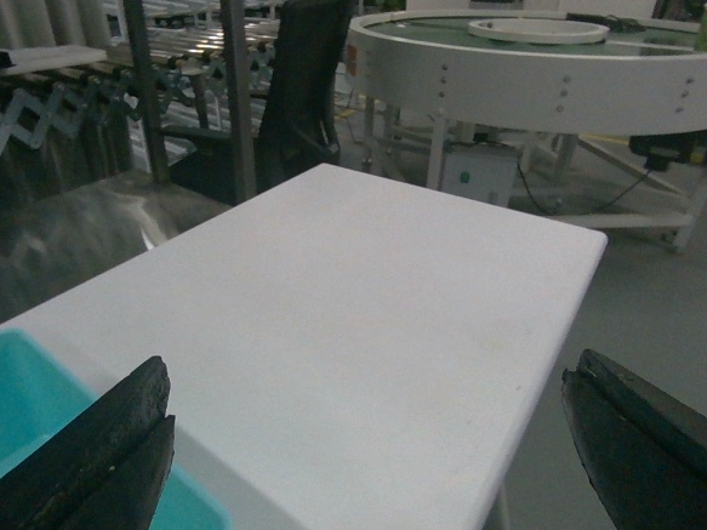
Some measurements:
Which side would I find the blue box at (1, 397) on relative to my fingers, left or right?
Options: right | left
left
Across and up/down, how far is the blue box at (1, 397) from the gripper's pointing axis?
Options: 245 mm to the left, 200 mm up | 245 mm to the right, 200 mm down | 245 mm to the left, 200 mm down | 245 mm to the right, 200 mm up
245 mm to the left, 200 mm down
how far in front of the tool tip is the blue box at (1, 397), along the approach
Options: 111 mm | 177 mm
177 mm
